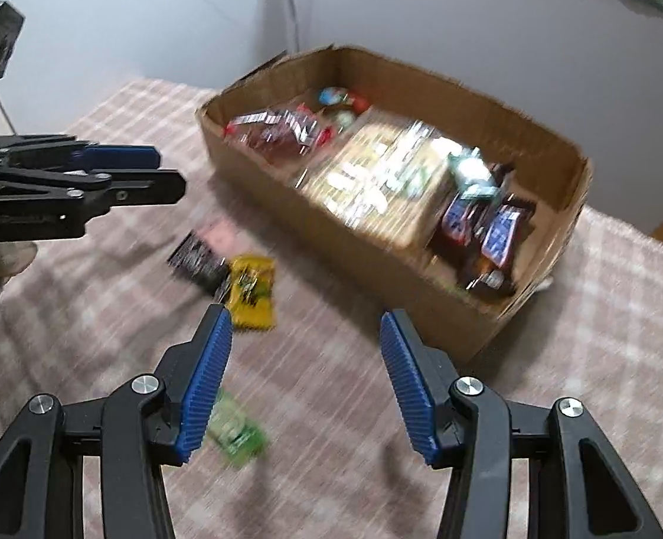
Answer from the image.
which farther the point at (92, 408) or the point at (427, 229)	the point at (427, 229)
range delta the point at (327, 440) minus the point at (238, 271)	-5.1 centimetres
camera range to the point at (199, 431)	7.1 centimetres
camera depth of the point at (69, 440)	5.7 centimetres
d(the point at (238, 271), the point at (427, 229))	11.9 centimetres
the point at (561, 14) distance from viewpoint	40.7 centimetres
